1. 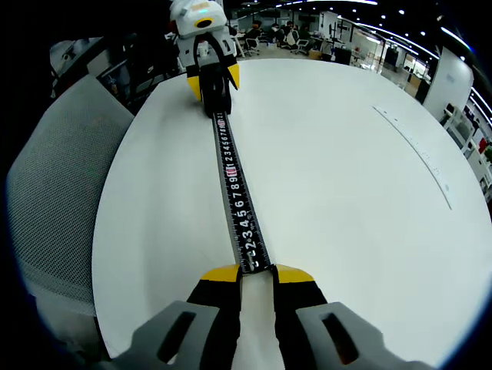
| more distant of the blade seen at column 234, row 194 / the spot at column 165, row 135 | the spot at column 165, row 135 |
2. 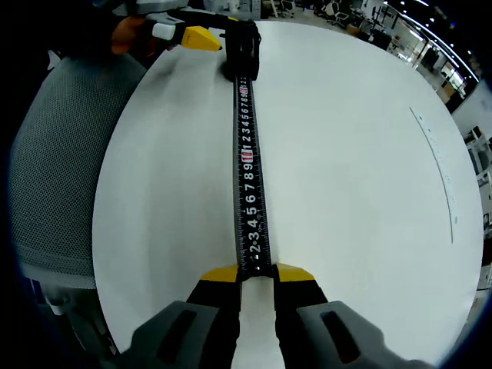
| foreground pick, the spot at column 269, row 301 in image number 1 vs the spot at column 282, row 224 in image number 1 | the spot at column 269, row 301 in image number 1 |
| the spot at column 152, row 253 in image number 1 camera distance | 14 cm |
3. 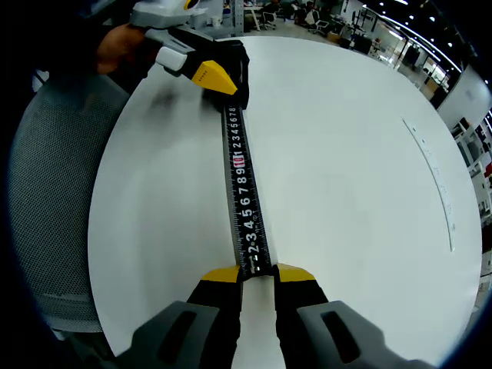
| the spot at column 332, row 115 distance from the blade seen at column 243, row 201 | 18 cm |
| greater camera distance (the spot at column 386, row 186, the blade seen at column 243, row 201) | the spot at column 386, row 186 |
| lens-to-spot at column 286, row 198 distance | 15 cm |
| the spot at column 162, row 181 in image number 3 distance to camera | 16 cm |
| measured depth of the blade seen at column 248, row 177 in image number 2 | 13 cm |
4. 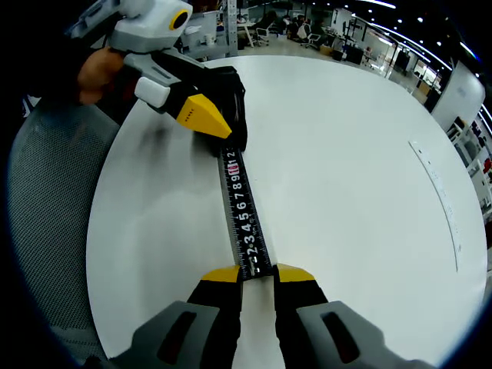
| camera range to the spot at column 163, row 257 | 13 cm |
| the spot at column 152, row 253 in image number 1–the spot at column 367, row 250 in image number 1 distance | 22 cm |
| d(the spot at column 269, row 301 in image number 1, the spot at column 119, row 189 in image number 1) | 24 cm |
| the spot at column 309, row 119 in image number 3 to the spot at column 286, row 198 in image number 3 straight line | 12 cm |
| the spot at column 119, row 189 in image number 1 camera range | 19 cm |
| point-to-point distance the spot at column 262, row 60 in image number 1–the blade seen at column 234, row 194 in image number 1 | 60 cm |
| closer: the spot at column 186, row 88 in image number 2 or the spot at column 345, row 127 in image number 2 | the spot at column 345, row 127 in image number 2 |
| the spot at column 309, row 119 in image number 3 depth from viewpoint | 19 cm |
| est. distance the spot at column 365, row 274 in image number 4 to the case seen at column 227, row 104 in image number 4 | 21 cm |
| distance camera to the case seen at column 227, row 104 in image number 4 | 14 cm |
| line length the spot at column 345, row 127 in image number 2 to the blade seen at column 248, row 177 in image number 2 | 14 cm |
